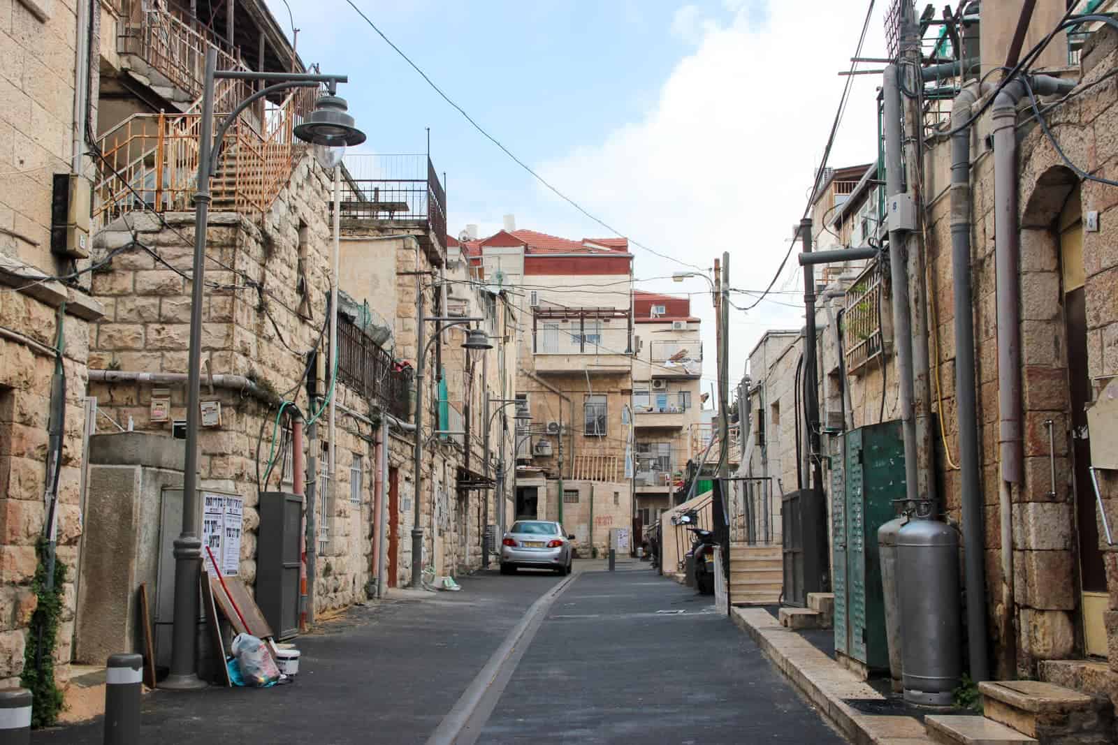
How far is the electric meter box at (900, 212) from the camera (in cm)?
930.5
